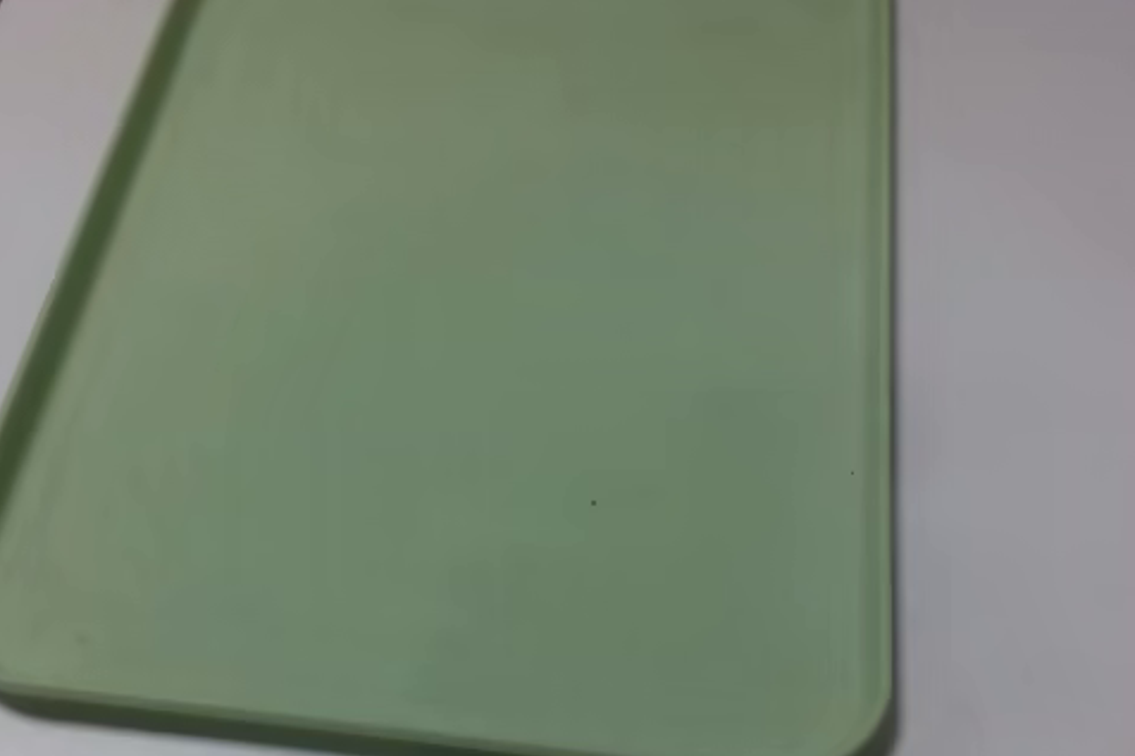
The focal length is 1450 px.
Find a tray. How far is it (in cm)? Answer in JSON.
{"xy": [447, 416], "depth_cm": 45.8}
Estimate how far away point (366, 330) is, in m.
0.479
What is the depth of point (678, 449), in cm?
44.8
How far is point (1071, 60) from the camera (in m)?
0.555
